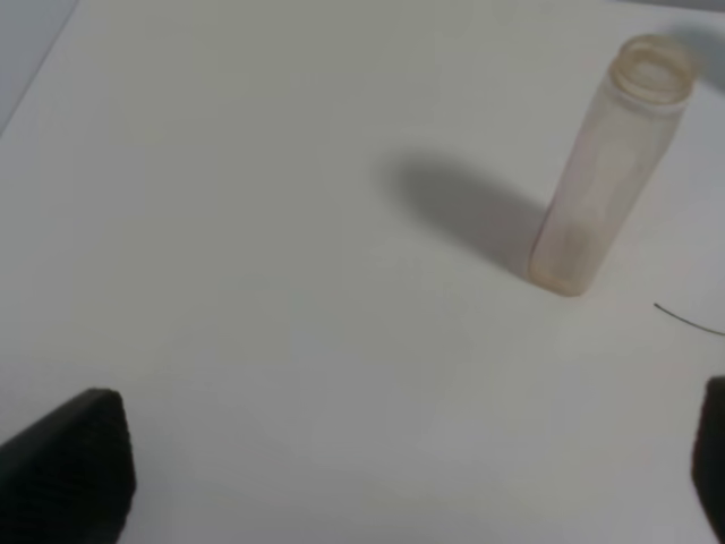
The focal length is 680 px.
Estimate the distance from the camera to the spot at pixel x=526, y=316. In m, please. 0.414 metres.
I need to know: is the spot at pixel x=599, y=58 over 0.27 metres from the camera? Yep.
Between the spot at pixel x=224, y=326 and the spot at pixel x=52, y=28, which is at greater depth? The spot at pixel x=52, y=28.
